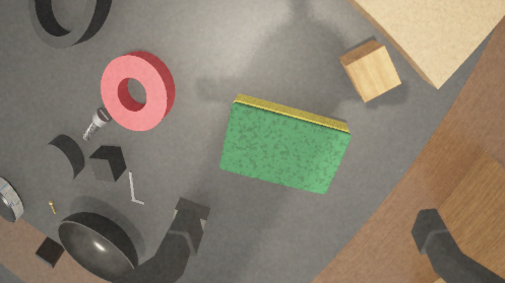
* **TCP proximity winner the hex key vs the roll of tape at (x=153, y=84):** The roll of tape
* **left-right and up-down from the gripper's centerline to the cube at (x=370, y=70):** 1.9 inches right, 1.9 inches up
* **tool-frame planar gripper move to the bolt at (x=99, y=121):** 7.7 inches left, 0.1 inches up
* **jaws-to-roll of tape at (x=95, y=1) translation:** 6.7 inches left, 4.5 inches up, 4.3 inches forward
